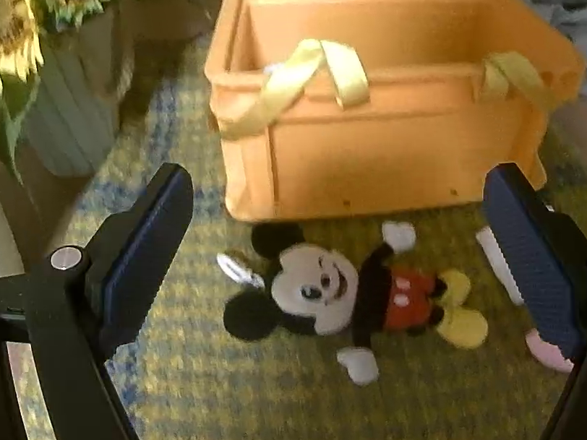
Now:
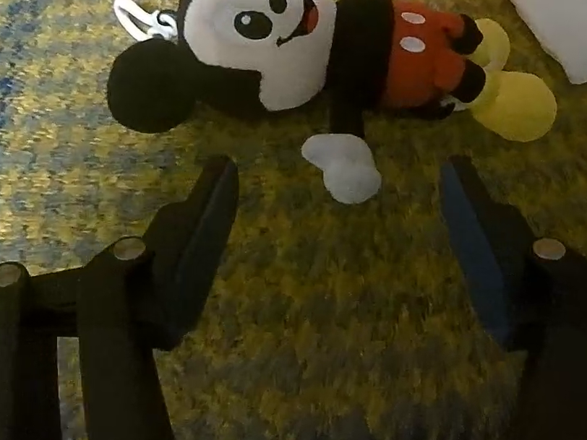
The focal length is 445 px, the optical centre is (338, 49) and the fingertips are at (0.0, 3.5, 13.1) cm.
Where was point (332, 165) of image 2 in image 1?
[352, 365]
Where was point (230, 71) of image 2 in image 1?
[299, 316]
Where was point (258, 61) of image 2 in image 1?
[314, 312]
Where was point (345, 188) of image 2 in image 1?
[358, 376]
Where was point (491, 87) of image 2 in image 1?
[448, 319]
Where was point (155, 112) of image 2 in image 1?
[251, 330]
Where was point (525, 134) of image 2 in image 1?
[469, 343]
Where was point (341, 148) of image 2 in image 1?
[358, 356]
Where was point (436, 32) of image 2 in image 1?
[416, 291]
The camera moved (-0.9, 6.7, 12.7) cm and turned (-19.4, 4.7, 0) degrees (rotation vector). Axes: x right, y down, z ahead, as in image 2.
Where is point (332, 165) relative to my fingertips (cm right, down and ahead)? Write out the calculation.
Match in image 1: (352, 365)
Lens distortion: too large to triangulate
Estimated depth ~ 13.1 cm
Right of the camera = (x - centre x) * depth / focal length = (332 - 338) * 13.1 / 445 = -0.2 cm
Down from the camera = (y - centre y) * depth / focal length = (165 - 49) * 13.1 / 445 = 3.4 cm
From the fingertips = (right, down, depth) - fingertips = (-0.2, 3.4, 13.1) - (0.0, 3.5, 13.1) = (-0.2, -0.1, 0.0) cm
Would the fingertips close on that exact spot? yes
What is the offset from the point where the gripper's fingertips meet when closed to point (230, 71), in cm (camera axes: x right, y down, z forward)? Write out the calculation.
Match in image 1: (299, 316)
Lens distortion: too large to triangulate
Estimated depth ~ 14.2 cm
Right of the camera = (x - centre x) * depth / focal length = (230 - 338) * 14.2 / 445 = -3.4 cm
Down from the camera = (y - centre y) * depth / focal length = (71 - 49) * 14.2 / 445 = 0.7 cm
From the fingertips = (right, down, depth) - fingertips = (-3.4, 0.7, 14.2) - (0.0, 3.5, 13.1) = (-3.4, -2.8, 1.1) cm
Would the fingertips close on that exact spot? no
